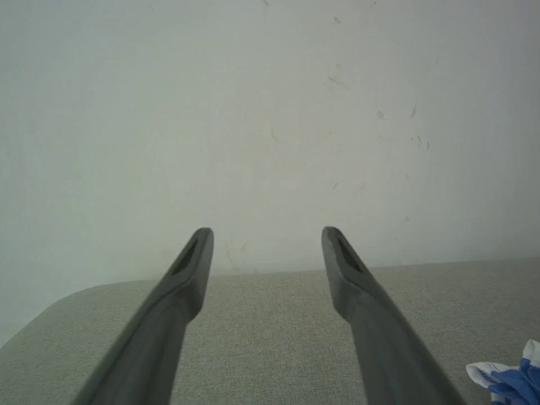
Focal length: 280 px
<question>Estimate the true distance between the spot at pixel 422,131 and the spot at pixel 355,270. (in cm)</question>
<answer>Approximately 53.1 cm.</answer>
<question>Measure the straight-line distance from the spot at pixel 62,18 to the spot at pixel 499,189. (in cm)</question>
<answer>Approximately 88.8 cm.</answer>
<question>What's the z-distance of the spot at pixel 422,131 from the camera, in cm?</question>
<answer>Approximately 51.1 cm.</answer>
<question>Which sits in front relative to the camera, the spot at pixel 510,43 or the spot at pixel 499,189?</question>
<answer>The spot at pixel 510,43.</answer>
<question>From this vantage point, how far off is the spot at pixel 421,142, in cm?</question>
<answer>Approximately 51.9 cm.</answer>
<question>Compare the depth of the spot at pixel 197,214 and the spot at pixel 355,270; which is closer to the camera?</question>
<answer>The spot at pixel 355,270.</answer>
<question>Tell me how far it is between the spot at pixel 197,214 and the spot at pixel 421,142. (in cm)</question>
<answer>Approximately 47.3 cm.</answer>
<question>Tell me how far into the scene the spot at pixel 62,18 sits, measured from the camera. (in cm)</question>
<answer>Approximately 44.5 cm.</answer>
